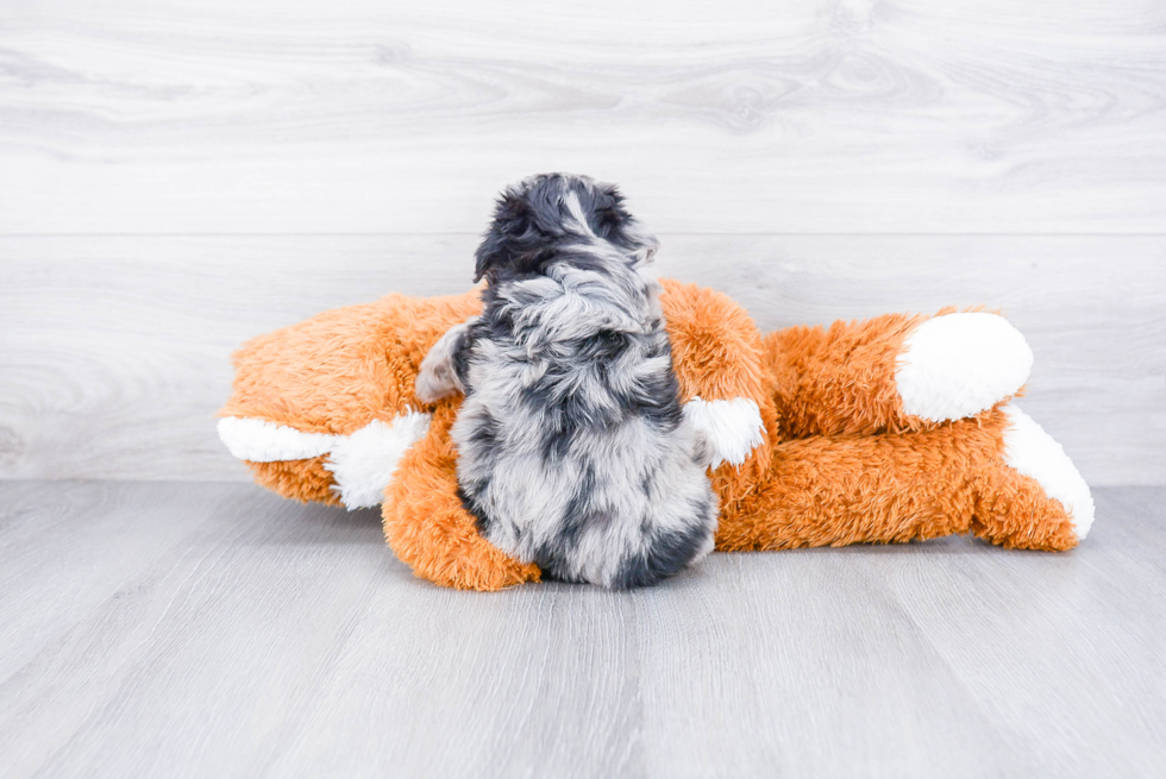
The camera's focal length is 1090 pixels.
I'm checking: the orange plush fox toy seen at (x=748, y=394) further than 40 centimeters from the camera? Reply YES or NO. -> YES
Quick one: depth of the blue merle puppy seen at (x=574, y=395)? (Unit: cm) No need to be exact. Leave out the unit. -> 66
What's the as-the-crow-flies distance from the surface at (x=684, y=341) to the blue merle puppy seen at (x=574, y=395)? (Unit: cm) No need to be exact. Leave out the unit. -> 11
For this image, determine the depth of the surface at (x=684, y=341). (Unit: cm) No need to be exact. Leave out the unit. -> 73
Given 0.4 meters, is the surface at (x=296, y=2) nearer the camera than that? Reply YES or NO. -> NO
